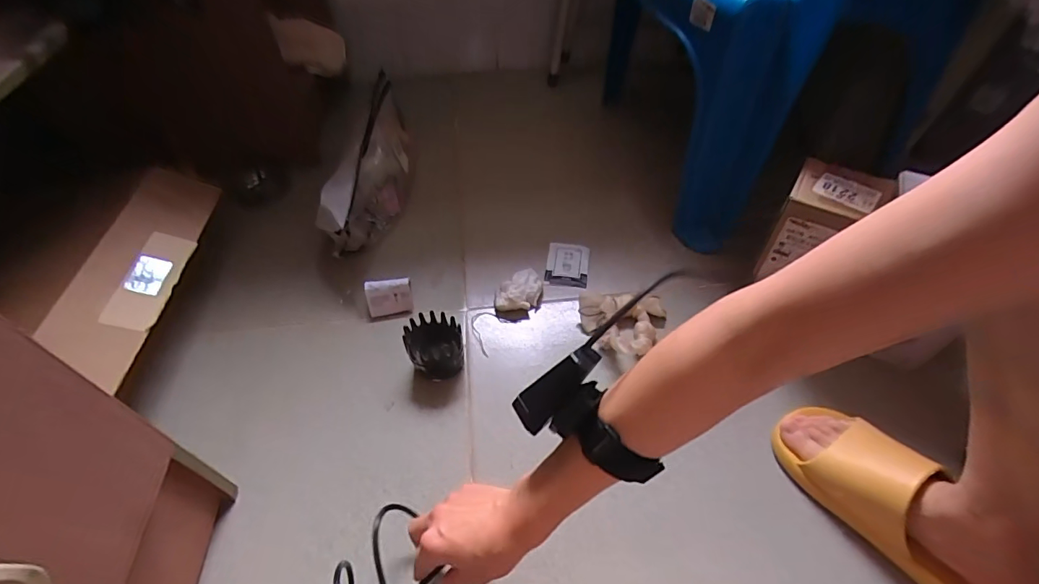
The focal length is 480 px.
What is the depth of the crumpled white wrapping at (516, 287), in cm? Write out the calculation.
Endpoints: (495, 292), (543, 291)
Real size ≈ 6.3 cm
Size in pixels = √((543 - 495)² + (292 - 291)²) = 48 px
Distance = focal length × real size / size in pixels = 480 × 6.3 / 48 = 63.0 cm
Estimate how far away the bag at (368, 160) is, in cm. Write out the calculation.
Endpoints: (382, 71), (335, 256)
Real size ≈ 28.4 cm
Size in pixels = √((382 - 335)² + (256 - 71)²) = 191 px
Distance = focal length × real size / size in pixels = 480 × 28.4 / 191 = 71.4 cm
